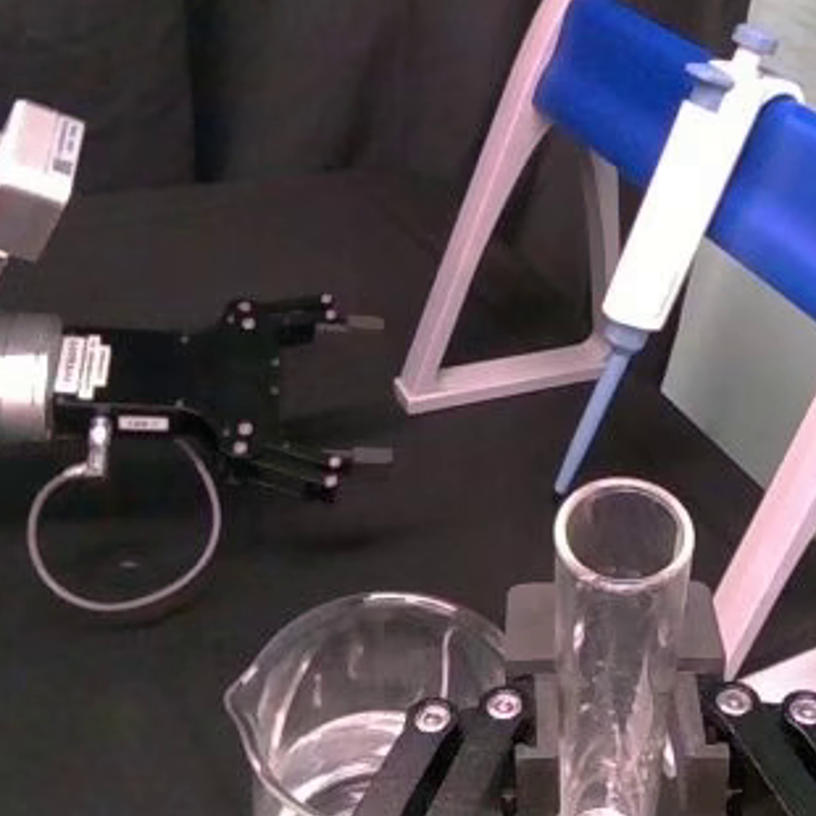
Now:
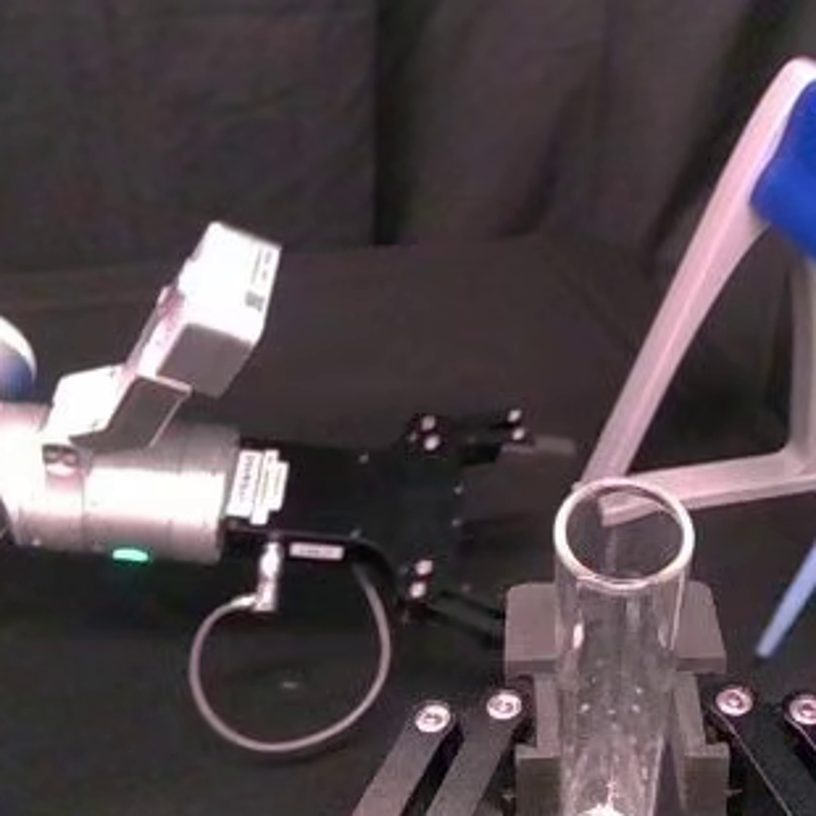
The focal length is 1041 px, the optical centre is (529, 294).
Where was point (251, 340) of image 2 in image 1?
[61, 201]
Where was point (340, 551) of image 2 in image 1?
[166, 422]
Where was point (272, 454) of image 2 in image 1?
[95, 338]
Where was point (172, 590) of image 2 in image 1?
[9, 499]
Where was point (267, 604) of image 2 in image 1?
[98, 471]
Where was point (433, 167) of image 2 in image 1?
[251, 104]
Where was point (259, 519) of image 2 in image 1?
[86, 395]
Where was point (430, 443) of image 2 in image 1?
[247, 324]
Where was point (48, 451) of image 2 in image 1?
out of view
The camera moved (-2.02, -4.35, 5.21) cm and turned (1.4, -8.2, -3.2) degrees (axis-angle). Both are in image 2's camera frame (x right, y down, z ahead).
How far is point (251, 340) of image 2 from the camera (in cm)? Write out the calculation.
In image 1: (61, 201)
Lens distortion: small
Without the rotation = (61, 201) rotated by (-1.4, 8.2, 3.2) degrees = (236, 210)
Disparity in y = 210 − 340 = -130 px
Pixels from centre = 210 − 294 = -84 px
Depth = (focal length × move down − pixels from centre × move ahead) ÷ disparity = (1041 × (-4.35) − (-84) × 5.21) ÷ (-130) = (-4528.35 − (-437.64)) ÷ (-130) = -4090.71 ÷ (-130) = 31.5 cm
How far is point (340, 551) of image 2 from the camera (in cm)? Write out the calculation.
In image 1: (166, 422)
Lens distortion: small
Without the rotation = (166, 422) rotated by (-1.4, 8.2, 3.2) degrees = (318, 427)
Disparity in y = 427 − 551 = -124 px
Pixels from centre = 427 − 294 = 133 px
Depth = (focal length × move down − pixels from centre × move ahead) ÷ disparity = (1041 × (-4.35) − 133 × 5.21) ÷ (-124) = (-4528.35 − 692.93) ÷ (-124) = -5221.28 ÷ (-124) = 42.1 cm
